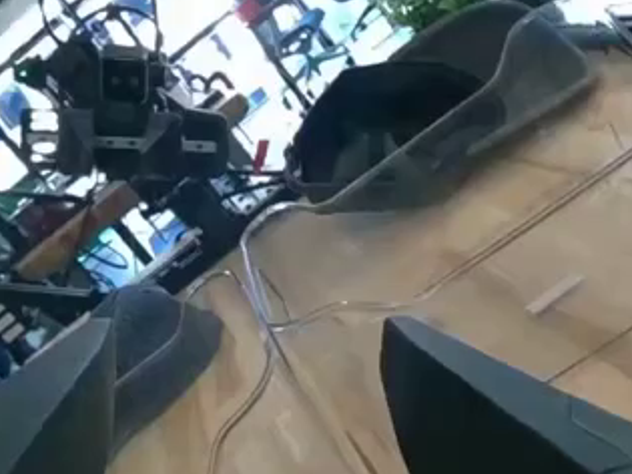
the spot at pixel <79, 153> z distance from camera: 21.6 in
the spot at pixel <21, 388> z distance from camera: 2.8 in
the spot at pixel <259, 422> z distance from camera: 18.2 in
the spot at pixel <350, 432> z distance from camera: 15.6 in
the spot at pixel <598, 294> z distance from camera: 14.4 in
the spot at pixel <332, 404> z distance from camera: 16.9 in
